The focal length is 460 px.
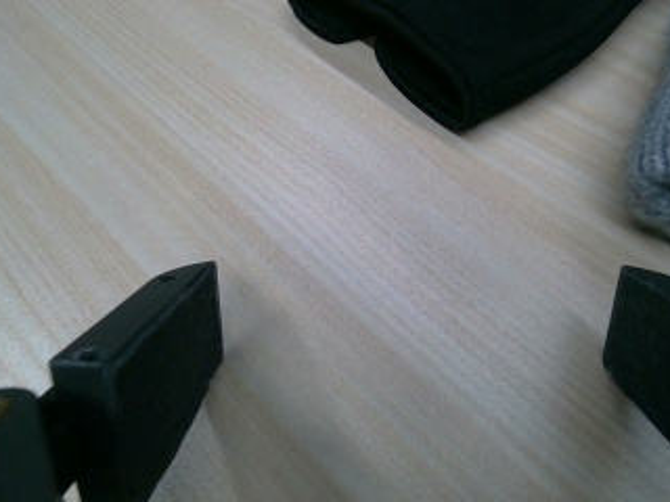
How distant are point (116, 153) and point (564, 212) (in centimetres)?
12.6

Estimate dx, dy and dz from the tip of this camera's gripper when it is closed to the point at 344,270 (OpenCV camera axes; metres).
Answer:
(-0.015, -0.002, 0.001)

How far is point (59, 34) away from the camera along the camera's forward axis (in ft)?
0.53

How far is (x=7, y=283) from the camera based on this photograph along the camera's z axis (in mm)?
119

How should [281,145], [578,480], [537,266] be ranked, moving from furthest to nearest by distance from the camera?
[281,145], [537,266], [578,480]

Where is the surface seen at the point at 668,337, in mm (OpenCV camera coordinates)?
(51, 13, 66)

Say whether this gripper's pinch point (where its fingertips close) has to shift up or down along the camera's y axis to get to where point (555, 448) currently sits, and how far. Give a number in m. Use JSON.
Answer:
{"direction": "down", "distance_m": 0.034}

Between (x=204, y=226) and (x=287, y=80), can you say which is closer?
(x=204, y=226)

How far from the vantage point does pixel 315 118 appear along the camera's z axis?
135 mm

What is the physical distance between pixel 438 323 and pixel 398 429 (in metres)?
0.03

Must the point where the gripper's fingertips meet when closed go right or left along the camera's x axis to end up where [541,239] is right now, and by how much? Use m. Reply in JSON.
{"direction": "right", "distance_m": 0.035}

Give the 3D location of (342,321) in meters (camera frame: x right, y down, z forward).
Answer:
(0.002, 0.016, 0.106)

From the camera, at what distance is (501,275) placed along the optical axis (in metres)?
0.11

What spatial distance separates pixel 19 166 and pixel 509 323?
0.461 feet

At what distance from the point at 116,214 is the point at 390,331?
79mm

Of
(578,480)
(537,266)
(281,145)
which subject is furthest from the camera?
(281,145)

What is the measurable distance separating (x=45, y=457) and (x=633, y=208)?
0.12m

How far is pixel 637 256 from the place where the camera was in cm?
10.8

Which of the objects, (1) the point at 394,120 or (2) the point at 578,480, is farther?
(1) the point at 394,120

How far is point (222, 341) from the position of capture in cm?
10.6

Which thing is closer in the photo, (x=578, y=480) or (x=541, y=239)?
(x=578, y=480)

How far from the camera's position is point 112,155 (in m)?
0.14

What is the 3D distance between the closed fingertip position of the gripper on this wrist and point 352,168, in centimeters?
3.5

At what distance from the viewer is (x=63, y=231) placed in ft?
0.41

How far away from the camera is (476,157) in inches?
4.92

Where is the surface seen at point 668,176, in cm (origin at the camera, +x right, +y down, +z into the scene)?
(7.7, -1.7, 9.9)

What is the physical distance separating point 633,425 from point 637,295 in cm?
3.6
